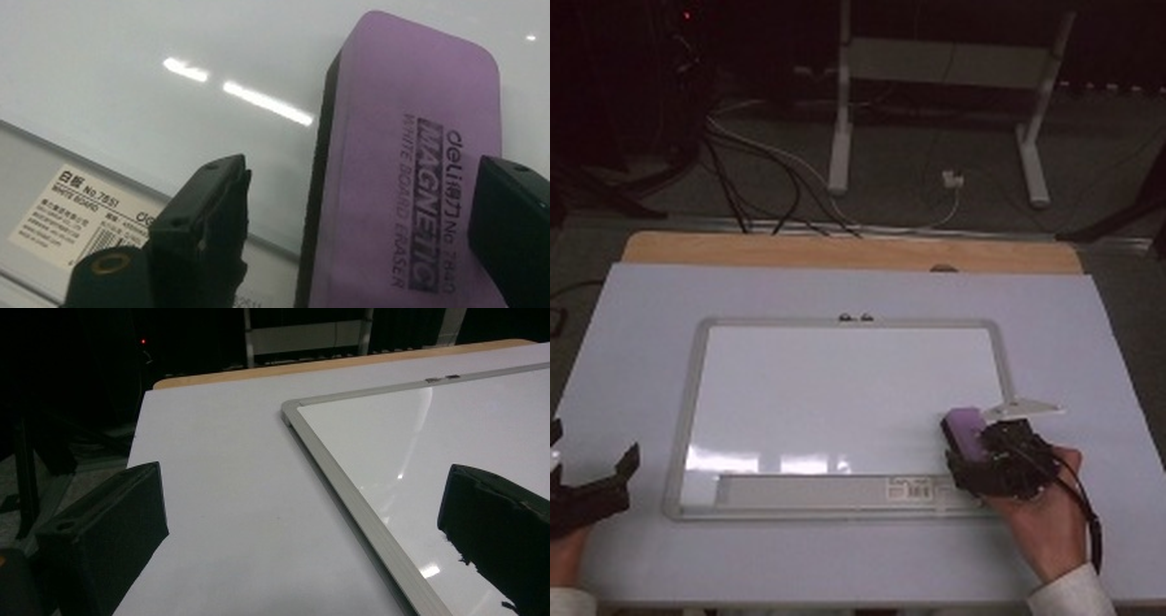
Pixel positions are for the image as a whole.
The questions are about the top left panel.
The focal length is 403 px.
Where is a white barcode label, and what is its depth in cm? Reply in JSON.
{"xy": [81, 207], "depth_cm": 13.8}
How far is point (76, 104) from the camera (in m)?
0.162
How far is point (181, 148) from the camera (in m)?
0.154
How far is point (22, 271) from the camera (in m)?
0.132
